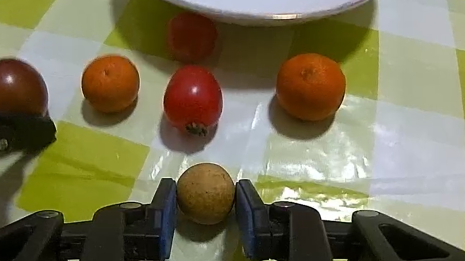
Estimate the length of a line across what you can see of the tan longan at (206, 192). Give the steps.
True span ~ 2.5 cm
Edges: (206, 162), (206, 225)
Apparent span = 225 - 162 = 63 px
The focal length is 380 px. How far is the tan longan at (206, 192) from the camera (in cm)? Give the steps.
Distance = focal length * true span / apparent span = 380 * 2.5 / 63 = 15.1 cm
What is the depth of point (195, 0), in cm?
23.6
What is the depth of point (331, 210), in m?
0.17
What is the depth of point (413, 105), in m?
0.19
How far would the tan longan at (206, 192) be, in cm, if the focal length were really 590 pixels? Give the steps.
Distance = focal length * true span / apparent span = 590 * 2.5 / 63 = 23.4 cm
